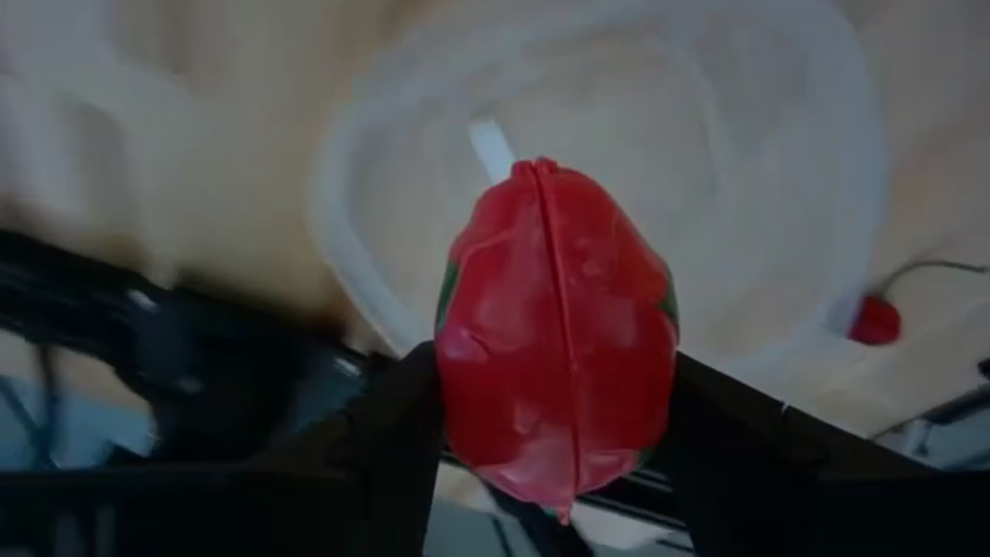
Question: From the camera's point of view, does the red toy fruit at (553, 356) need to move closer or farther to get to the tupperware? Answer in JSON.
Answer: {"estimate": "farther"}

Question: Compared with the tupperware, is the red toy fruit at (553, 356) on the right or the left in the picture? Answer in JSON.
Answer: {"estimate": "left"}

Question: Starting at the red toy fruit at (553, 356) in the picture, would you move down or up to reach the tupperware? Answer in JSON.
Answer: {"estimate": "up"}

Question: With an aperture of 97 mm, is the gripper too narrow for the red toy fruit at (553, 356)? Answer in JSON.
Answer: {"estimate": false}

